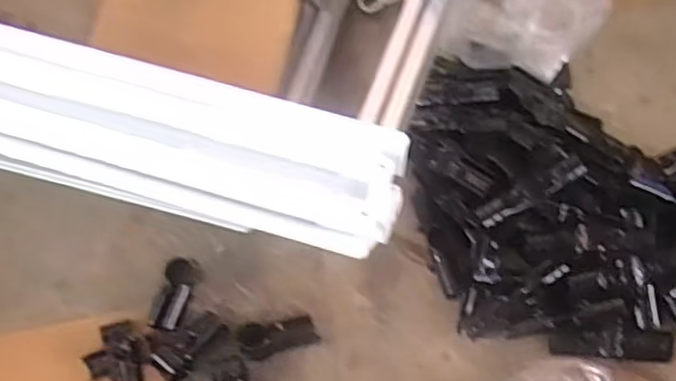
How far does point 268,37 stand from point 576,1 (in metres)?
0.381

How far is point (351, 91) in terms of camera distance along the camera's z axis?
34.55 inches

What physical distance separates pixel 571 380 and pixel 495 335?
0.093 m

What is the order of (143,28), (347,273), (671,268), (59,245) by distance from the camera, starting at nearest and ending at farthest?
(671,268), (347,273), (59,245), (143,28)

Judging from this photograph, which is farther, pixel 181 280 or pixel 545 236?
pixel 181 280

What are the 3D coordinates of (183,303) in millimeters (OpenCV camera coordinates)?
(-167, 127, 771)

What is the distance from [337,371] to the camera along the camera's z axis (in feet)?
2.375

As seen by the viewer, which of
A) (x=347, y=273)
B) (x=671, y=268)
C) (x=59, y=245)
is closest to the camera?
(x=671, y=268)

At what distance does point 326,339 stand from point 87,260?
0.301 metres

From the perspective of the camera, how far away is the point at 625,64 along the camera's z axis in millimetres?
851

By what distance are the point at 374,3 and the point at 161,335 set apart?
510mm

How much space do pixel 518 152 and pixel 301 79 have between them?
0.288 metres

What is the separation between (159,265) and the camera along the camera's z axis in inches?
32.66

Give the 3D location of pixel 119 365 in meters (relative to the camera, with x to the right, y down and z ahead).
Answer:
(-0.229, 0.188, 0.746)

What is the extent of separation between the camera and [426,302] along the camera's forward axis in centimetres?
73.4

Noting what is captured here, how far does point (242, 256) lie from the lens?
0.808 metres

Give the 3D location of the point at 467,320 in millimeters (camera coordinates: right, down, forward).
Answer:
(139, 141, 702)

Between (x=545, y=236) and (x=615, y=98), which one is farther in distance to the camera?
(x=615, y=98)

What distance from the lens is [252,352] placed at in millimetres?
728

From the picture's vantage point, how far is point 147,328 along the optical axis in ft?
2.522

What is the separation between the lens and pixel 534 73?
841 mm

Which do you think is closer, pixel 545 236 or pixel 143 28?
pixel 545 236

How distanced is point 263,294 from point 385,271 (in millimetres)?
141
